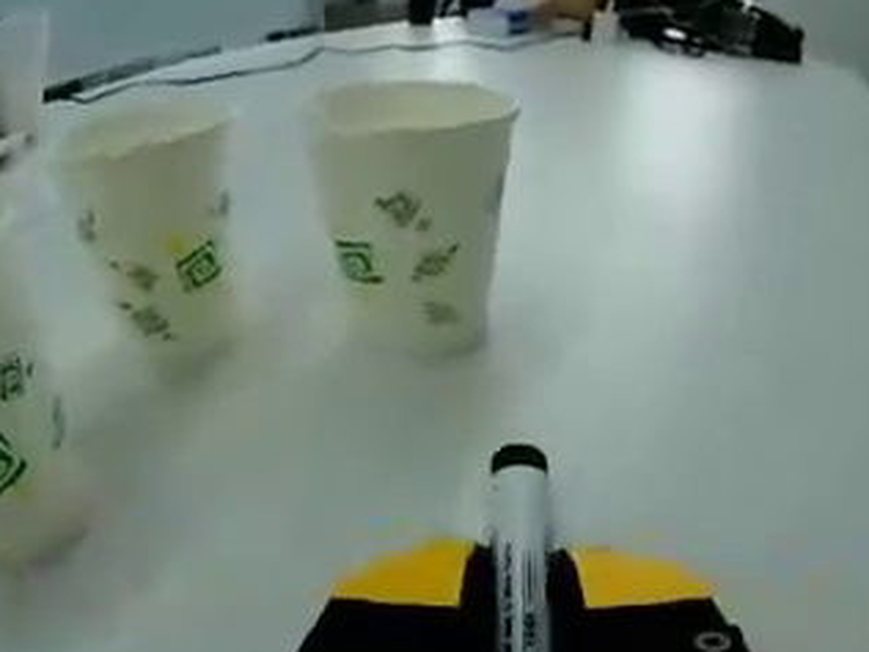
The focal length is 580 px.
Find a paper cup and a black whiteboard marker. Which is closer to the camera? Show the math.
Paper cup: pixel (411, 152), depth ≈ 15.5 cm
Black whiteboard marker: pixel (521, 562), depth ≈ 10.7 cm
Comparison: 10.7 < 15.5
Closer to the camera: black whiteboard marker
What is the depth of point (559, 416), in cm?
17.9
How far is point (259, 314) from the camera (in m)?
0.220
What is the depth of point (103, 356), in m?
0.189
